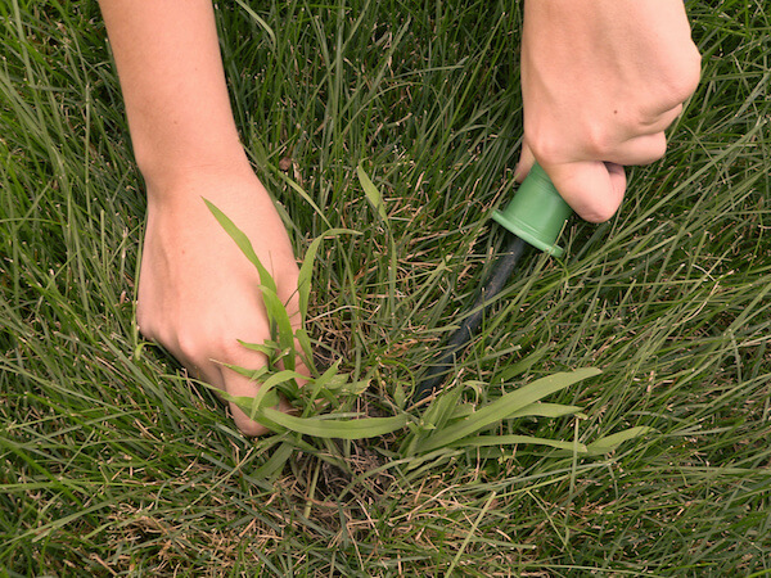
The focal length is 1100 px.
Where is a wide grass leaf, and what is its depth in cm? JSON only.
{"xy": [504, 407], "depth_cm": 50.9}
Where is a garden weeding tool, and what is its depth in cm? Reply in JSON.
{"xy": [526, 227], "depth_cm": 56.0}
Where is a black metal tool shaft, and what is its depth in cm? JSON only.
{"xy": [472, 317], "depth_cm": 56.2}
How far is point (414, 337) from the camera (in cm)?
55.9
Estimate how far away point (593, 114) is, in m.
0.53
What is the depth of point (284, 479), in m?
0.54
